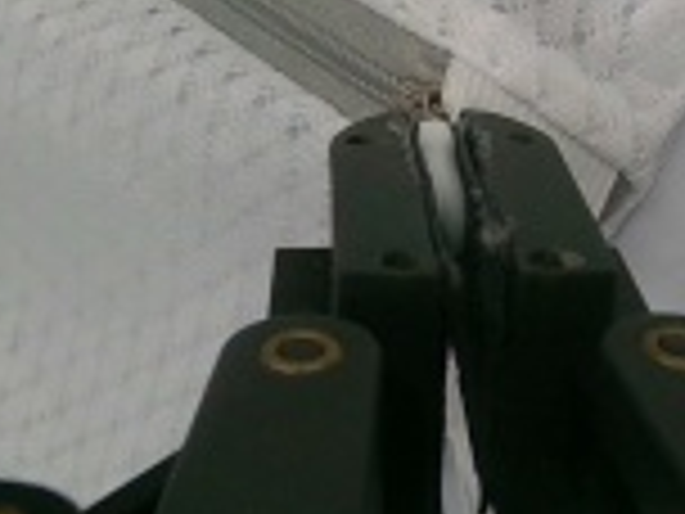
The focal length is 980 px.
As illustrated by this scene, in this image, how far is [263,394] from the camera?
6.7 centimetres

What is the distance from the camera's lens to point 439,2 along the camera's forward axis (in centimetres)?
12.6

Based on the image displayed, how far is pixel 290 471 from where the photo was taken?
5.9cm

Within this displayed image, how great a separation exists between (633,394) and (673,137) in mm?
53

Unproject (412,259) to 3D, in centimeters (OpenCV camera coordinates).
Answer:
(0.6, 0.0, 7.7)

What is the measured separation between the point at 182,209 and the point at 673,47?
0.072 metres

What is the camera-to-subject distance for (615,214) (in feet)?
0.346

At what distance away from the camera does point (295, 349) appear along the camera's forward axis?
0.238 ft

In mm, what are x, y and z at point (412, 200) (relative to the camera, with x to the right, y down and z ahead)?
(6, -5, 85)

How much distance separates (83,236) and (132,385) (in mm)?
28

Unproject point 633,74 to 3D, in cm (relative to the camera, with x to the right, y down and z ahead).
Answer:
(3.2, -2.0, 10.4)

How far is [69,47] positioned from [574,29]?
0.297ft

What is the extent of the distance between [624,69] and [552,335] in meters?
0.043

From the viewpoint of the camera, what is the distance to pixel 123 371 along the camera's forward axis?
0.466 feet

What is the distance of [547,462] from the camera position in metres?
0.077

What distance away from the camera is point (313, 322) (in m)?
0.074

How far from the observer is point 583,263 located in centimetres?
7.4
